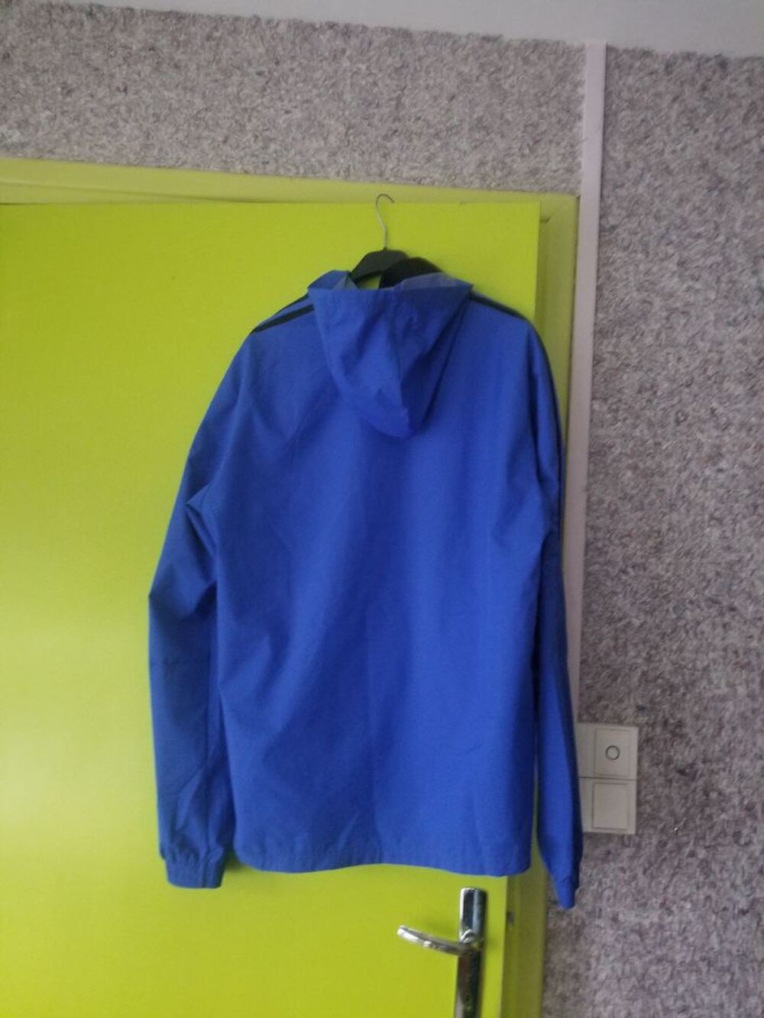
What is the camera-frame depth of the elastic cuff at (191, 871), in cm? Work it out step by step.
Edge pixels: (165, 870), (225, 870)
Physical size parallel to the image plane ≈ 8.0 cm
Size in the image = 225 − 165 = 60 px
Focal length ≈ 760 px
Distance from the camera = focal length × physical size / size in the image = 760 × 8.0 / 60 = 101.3 cm
